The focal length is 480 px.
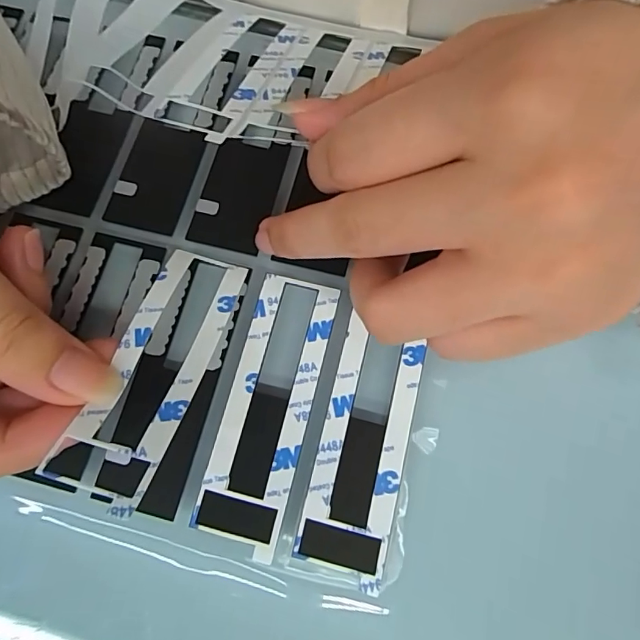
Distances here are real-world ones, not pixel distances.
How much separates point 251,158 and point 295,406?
0.098m

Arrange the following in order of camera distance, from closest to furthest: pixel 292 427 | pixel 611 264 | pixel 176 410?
pixel 611 264
pixel 176 410
pixel 292 427

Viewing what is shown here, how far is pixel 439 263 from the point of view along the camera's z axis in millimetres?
119

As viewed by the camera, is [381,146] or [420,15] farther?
[420,15]

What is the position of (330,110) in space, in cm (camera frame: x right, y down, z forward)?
(0.3, -6.1, 13.9)

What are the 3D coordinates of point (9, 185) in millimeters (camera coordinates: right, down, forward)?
(-117, -50, 175)

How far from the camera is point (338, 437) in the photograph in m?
0.154

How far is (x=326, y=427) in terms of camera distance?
155mm

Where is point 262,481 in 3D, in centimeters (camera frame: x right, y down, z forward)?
(-1.8, 5.1, 15.0)

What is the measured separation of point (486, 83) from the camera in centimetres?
9.8

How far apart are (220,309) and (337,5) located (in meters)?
0.143

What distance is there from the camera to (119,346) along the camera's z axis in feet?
0.469

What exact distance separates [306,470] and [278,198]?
0.327 ft

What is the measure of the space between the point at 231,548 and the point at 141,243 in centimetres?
10.9

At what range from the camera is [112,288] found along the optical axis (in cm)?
18.0

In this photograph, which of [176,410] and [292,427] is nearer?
[176,410]

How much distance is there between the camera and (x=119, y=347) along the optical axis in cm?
14.3

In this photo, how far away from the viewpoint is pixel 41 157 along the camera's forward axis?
0.585ft

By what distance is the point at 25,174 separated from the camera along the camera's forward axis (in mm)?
178

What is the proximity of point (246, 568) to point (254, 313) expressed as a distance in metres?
0.081

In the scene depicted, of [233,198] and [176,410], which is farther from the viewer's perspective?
[233,198]

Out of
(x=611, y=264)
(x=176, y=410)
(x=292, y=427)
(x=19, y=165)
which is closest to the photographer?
(x=611, y=264)

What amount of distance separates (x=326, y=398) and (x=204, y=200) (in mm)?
87
